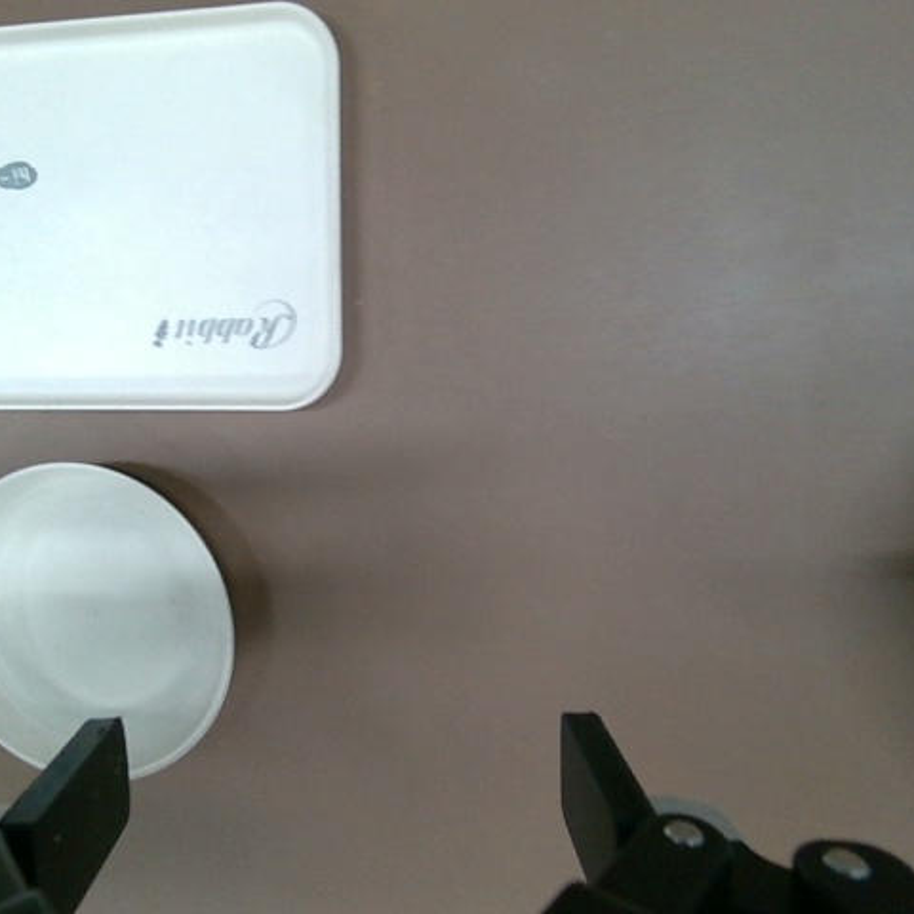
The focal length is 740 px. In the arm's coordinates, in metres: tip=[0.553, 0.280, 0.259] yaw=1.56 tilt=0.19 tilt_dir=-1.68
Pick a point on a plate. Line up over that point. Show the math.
Plate: at (80, 608)
Spot straight below the gripper: (457, 519)
Offset right in the image ≈ -0.237 m
Offset up in the image ≈ -0.061 m
Image right, in the arm's axes = (cos(yaw), sin(yaw)) = (cos(1.56), sin(1.56)) = (0.011, 1.000)
Image up, in the arm's axes = (-sin(yaw), cos(yaw)) = (-1.000, 0.011)
Move = offset right · image right + offset up · image up = -0.237 · (0.011, 1.000) + (-0.061) · (-1.000, 0.011) = (0.058, -0.238) m
Target = tip + move = (0.553, 0.280) + (0.058, -0.238) = (0.611, 0.042) m
Distance to move = √(0.058² + (-0.238)²) = 0.245 m
Lined up before moving (within 0.02 m)? 0.245 ≥ 0.02, so no
